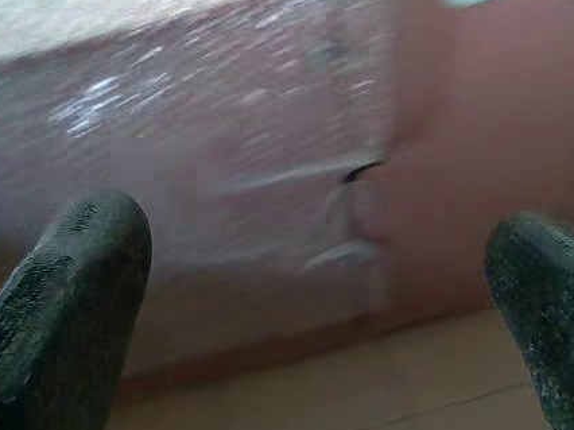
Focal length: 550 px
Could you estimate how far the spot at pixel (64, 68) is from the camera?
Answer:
37.5 cm.
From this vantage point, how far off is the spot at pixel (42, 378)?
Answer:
6.1 cm.
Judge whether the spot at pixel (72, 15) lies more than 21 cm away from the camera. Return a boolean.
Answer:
True
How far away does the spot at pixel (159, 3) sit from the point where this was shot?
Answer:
35.6 cm.
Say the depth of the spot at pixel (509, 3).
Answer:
48.5 cm.
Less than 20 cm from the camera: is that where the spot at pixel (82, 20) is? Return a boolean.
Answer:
False
